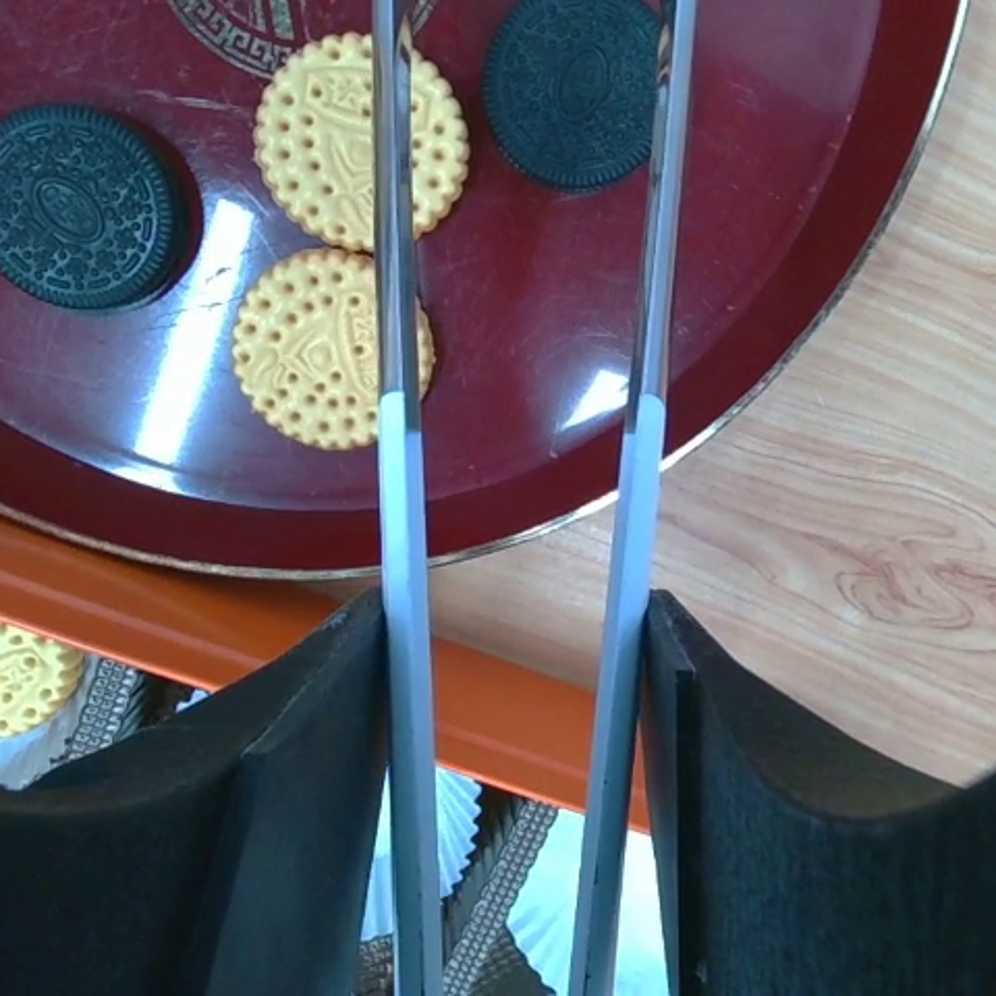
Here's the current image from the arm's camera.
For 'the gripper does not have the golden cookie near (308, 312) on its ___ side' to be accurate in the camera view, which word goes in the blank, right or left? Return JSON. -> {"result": "right"}
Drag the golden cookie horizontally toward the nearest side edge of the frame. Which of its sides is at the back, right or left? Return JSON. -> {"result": "right"}
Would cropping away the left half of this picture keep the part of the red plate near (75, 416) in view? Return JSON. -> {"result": "no"}
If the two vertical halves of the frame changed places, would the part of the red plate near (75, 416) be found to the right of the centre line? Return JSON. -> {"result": "yes"}
